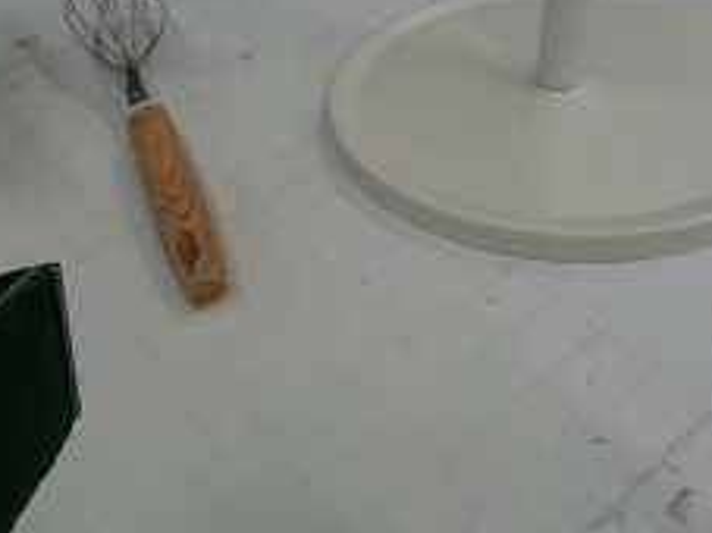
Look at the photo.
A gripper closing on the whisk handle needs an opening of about 0.02 m.
